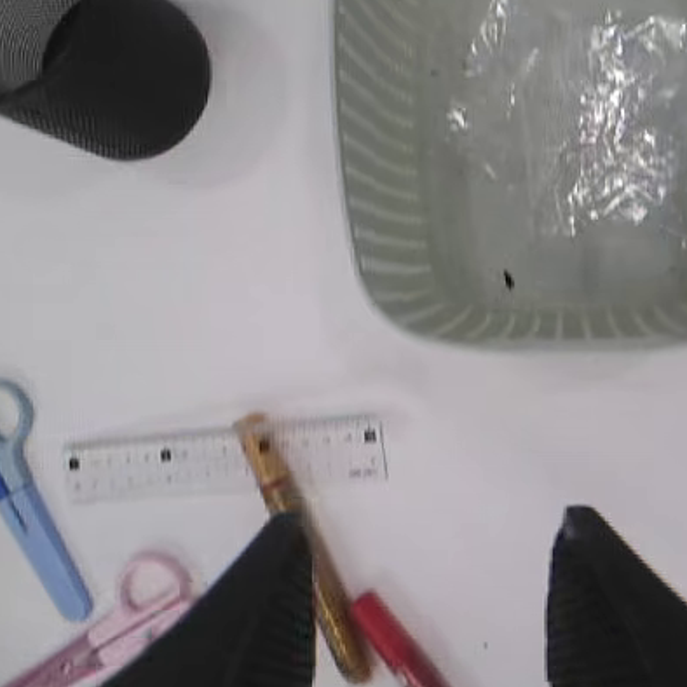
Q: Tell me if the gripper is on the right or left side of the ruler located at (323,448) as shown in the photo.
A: right
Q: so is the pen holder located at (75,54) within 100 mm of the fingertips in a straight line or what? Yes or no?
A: no
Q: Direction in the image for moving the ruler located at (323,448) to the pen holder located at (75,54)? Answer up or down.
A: up
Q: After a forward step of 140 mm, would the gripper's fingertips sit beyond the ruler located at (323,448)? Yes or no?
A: no
